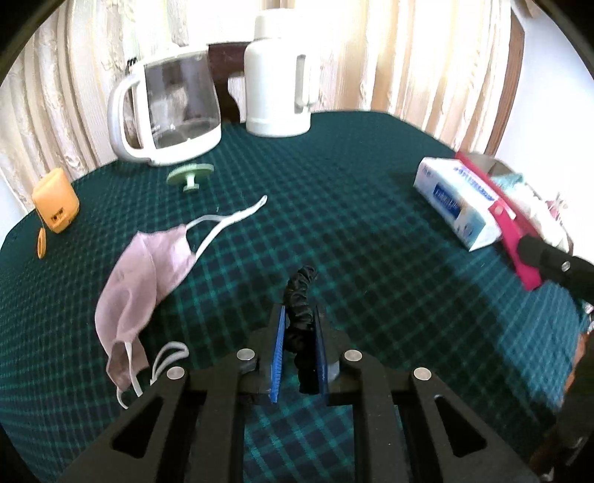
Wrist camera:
[request] What's the camera depth reading for the white thermos jug @ x=278, y=82 (cm)? Round it. Reply in plain English.
[reply] I'd estimate 30 centimeters.
[request] Which one is closer up, the pink face mask @ x=137, y=282 or the green disc @ x=188, y=177? Reply in plain English.
[reply] The pink face mask sits closer.
[request] Depth estimate for point x=177, y=86, please. I need it in cm. Round it. Reply in plain English.
[reply] That's 23 centimeters.
[request] What's the distance from my viewpoint to the green checked tablecloth @ x=334, y=208 (cm)? Round it. Reply in plain English.
[reply] About 24 centimeters from the camera.
[request] Depth to the black scrunchie @ x=299, y=294, please. I need it in cm. Round it. Reply in plain English.
[reply] I'd estimate 12 centimeters.
[request] Does the camera see point x=138, y=224 at a greater distance than point x=360, y=322? Reply YES or NO.
[reply] YES.
